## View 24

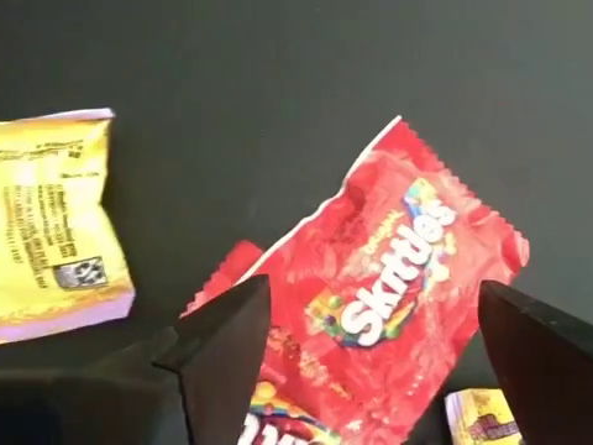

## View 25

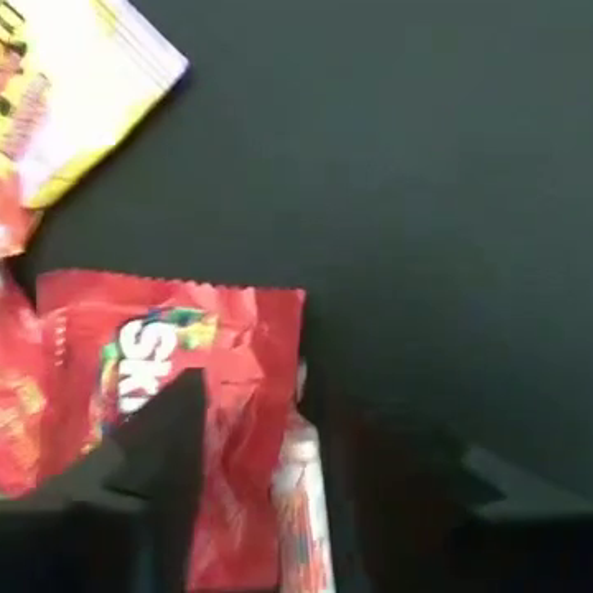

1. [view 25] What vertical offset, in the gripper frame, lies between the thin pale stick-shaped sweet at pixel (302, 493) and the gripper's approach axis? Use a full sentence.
The gripper's vertical error to the thin pale stick-shaped sweet at pixel (302, 493), expressed in its own frame, is 1.1 inches down.
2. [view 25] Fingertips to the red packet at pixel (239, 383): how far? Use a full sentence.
Distance from the claw tips to the red packet at pixel (239, 383) is estimated at 0.5 inches.
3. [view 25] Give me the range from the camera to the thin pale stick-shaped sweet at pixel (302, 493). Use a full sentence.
The distance between the lens and the thin pale stick-shaped sweet at pixel (302, 493) is 4.8 inches.
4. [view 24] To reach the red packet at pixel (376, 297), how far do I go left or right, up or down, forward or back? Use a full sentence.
The gripper-frame move from the fingertips to the red packet at pixel (376, 297) is 0.0 inches to the left, 0.5 inches down and 0.7 inches forward.
